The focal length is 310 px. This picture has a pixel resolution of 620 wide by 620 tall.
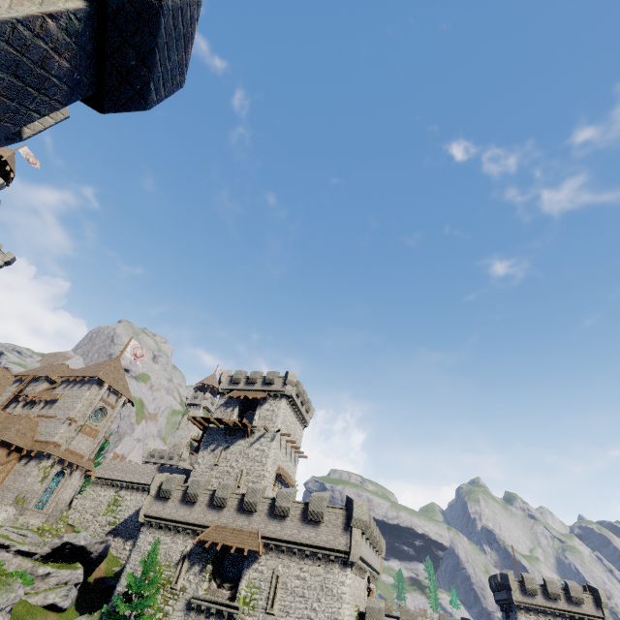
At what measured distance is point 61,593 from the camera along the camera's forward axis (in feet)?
93.0

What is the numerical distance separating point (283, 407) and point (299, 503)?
559 inches

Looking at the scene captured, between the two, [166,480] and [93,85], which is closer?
[93,85]

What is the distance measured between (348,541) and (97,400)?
110ft

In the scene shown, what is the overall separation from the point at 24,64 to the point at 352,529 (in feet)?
97.3

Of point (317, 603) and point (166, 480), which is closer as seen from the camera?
point (317, 603)

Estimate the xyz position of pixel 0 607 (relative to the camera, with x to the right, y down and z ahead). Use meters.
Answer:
(-22.57, 21.73, 22.61)

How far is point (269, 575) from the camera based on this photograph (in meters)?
24.2

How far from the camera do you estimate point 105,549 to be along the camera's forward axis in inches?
1307

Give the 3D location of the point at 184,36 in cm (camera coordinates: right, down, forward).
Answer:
(-170, -372, 421)

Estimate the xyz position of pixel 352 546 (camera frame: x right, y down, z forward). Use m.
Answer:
(3.21, 18.05, 23.62)

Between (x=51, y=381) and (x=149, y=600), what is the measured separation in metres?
32.8

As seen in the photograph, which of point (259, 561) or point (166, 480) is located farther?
point (166, 480)

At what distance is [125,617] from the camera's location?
71.2 ft

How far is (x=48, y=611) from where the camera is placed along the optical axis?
2755 cm

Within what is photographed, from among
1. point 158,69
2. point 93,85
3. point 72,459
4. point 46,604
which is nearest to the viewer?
point 93,85

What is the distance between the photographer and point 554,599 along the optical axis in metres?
40.7

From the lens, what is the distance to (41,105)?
294 cm

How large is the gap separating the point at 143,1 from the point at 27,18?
1352 millimetres

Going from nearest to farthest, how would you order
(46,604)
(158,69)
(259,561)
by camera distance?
(158,69) < (259,561) < (46,604)

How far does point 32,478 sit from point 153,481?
1316 centimetres

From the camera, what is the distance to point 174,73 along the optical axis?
176 inches

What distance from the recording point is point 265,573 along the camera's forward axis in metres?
24.3
